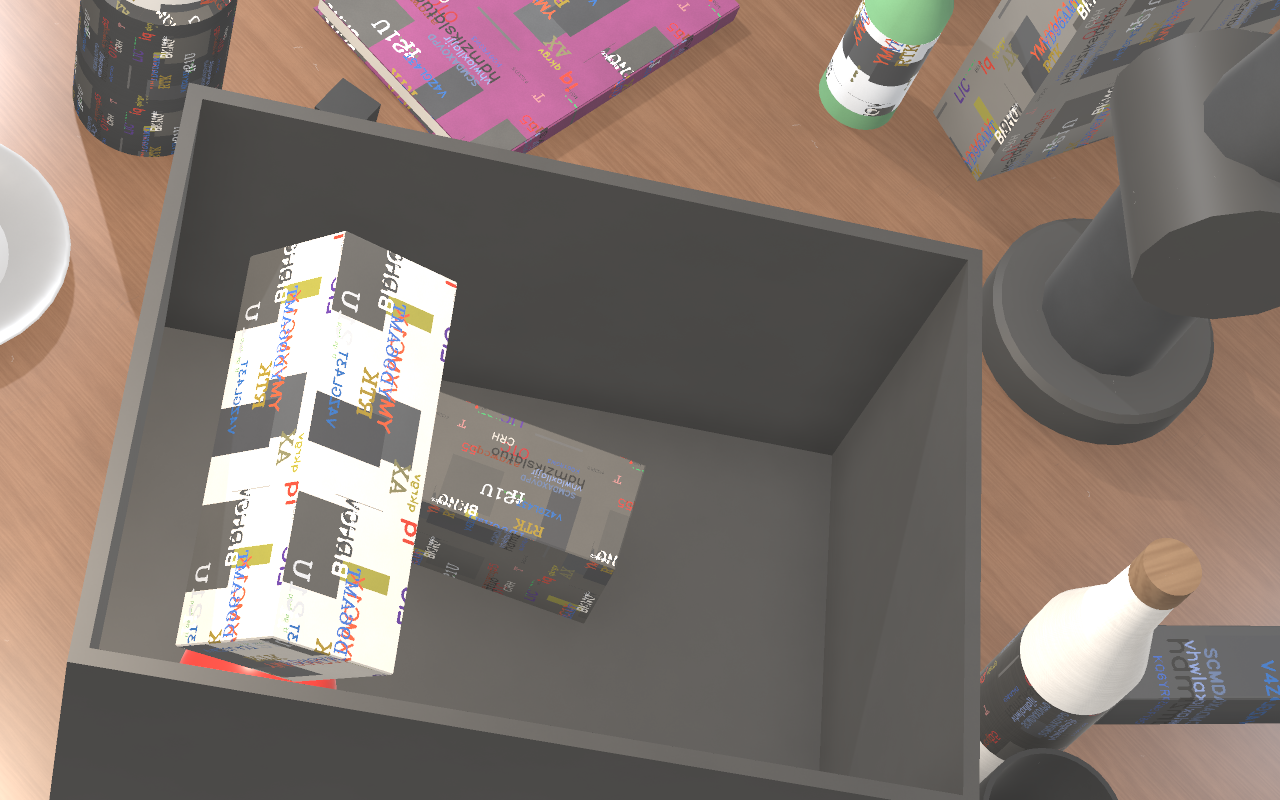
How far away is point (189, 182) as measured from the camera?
1217 millimetres

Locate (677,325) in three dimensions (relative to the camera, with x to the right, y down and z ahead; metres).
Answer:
(0.020, -0.040, 1.298)

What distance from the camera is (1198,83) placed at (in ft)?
4.278

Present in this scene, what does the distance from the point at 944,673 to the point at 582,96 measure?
0.488 metres

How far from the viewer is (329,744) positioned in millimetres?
1065

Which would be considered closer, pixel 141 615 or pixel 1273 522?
pixel 141 615

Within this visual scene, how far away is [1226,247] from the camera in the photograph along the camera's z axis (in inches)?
50.80

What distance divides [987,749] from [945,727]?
0.187 metres

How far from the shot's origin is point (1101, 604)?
3.903 ft

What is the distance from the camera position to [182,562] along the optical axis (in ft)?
4.186

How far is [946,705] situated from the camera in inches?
44.34

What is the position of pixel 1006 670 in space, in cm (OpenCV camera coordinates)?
(18.9, 14.0, 126.0)

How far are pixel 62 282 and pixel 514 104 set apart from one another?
0.967ft

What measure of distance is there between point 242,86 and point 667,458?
1.095ft

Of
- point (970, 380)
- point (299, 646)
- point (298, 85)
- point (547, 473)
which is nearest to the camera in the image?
point (299, 646)

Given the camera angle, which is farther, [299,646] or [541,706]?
[541,706]

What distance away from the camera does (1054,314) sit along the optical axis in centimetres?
144.2
